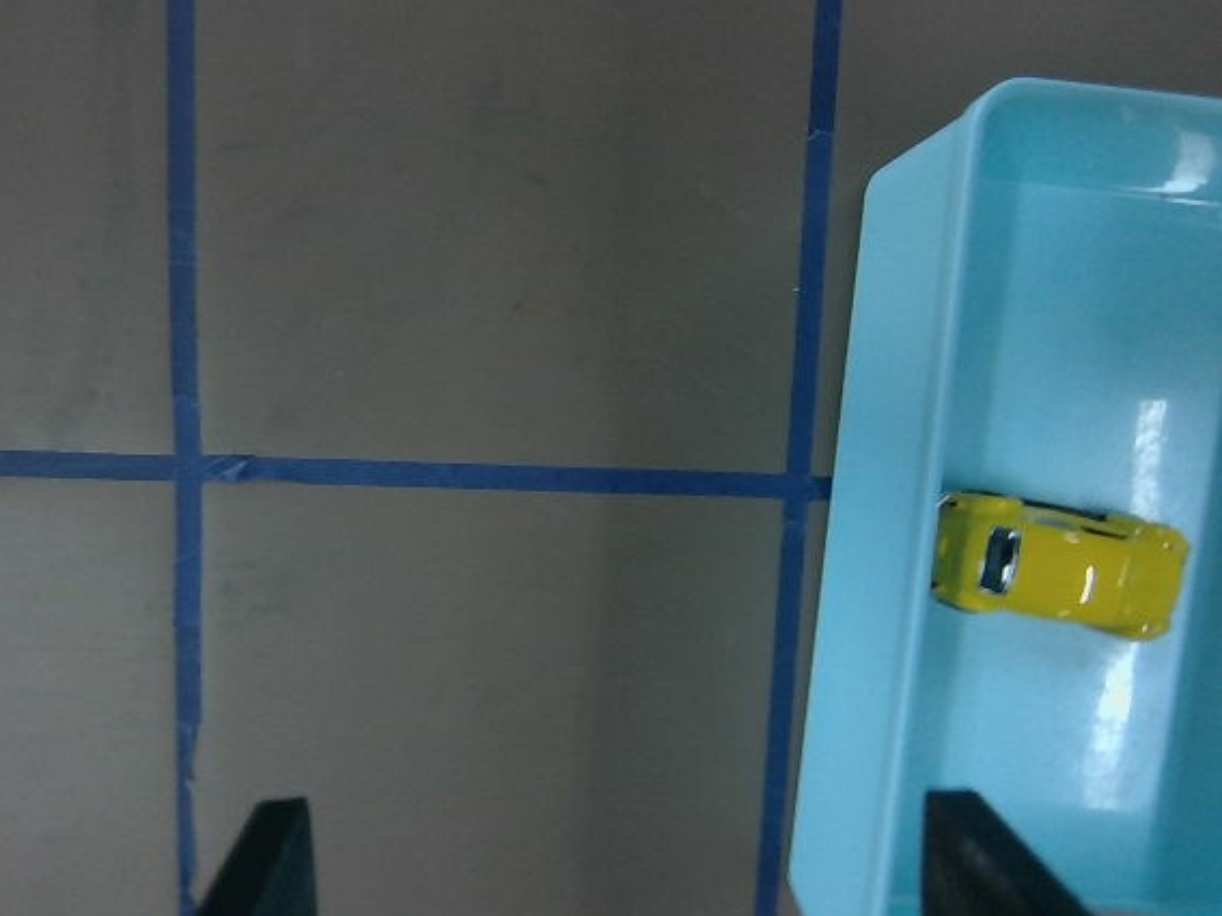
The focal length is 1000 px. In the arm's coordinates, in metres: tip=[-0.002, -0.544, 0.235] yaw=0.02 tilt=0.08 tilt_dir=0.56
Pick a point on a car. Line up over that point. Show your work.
Car: pixel (1104, 572)
Going straight down, the gripper lands at: (528, 558)
Error right in the picture ≈ 0.217 m
Error up in the picture ≈ -0.007 m
Picture right, in the arm's axes = (cos(yaw), sin(yaw)) = (cos(0.02), sin(0.02)) = (1.000, 0.020)
Picture up, in the arm's axes = (-sin(yaw), cos(yaw)) = (-0.020, 1.000)
Move = error right × picture right + error up × picture up = 0.217 × (1.000, 0.020) + (-0.007) × (-0.020, 1.000) = (0.217, -0.003) m
New position = tip + move = (-0.002, -0.544) + (0.217, -0.003) = (0.215, -0.547) m
Distance to move = √(0.217² + (-0.003)²) = 0.217 m
Lined up to begin with (within 0.02 m)? 0.217 ≥ 0.02, so no
